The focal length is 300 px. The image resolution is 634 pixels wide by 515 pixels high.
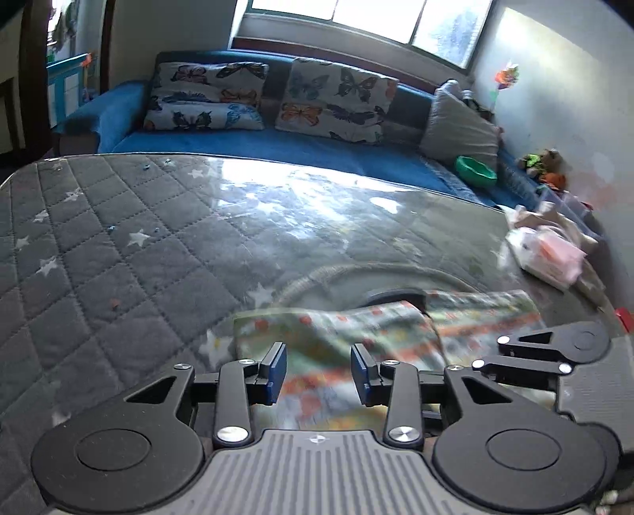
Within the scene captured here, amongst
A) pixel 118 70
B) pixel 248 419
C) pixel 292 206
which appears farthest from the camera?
pixel 118 70

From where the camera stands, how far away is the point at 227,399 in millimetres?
77

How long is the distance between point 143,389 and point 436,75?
2847mm

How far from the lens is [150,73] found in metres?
1.197

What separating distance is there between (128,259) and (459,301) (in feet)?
1.079

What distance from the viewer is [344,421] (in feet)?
0.585

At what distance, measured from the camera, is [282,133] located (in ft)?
4.450

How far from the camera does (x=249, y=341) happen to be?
0.631 feet

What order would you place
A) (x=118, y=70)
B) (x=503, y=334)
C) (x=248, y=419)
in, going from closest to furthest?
(x=248, y=419)
(x=503, y=334)
(x=118, y=70)

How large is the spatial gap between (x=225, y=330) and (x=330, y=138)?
1477mm

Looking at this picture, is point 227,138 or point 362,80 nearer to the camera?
point 227,138

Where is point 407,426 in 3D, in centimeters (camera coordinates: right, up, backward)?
(2.2, -3.6, -6.3)

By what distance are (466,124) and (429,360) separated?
191.8 cm

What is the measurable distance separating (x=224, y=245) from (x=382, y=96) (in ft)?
5.275

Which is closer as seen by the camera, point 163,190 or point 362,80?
point 163,190

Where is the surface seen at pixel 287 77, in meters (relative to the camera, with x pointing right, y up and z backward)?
(-0.174, 1.093, -1.328)

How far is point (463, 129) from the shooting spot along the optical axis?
61.54 inches

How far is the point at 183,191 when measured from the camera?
0.306m

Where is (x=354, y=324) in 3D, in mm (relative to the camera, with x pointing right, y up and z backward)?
(29, -37, -235)

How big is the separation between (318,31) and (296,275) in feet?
7.588

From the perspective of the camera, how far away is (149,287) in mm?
211

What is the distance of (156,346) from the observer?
181 millimetres

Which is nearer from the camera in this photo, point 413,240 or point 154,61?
point 413,240
